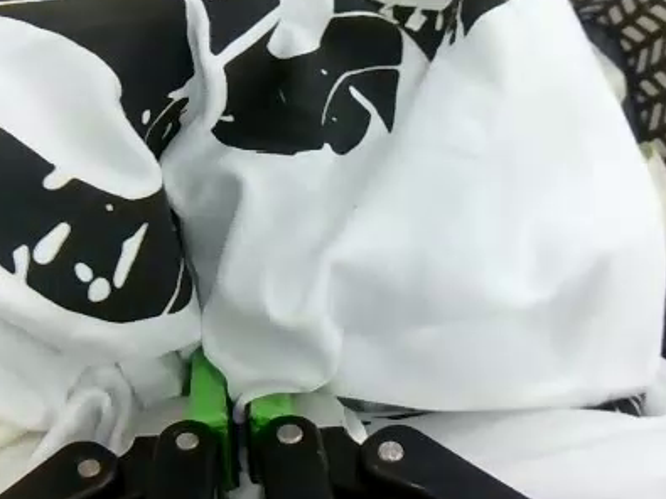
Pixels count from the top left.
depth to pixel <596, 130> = 5 inches
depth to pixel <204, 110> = 4 inches
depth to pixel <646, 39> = 11 inches
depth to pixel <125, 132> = 4 inches
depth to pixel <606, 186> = 5 inches
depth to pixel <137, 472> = 4 inches
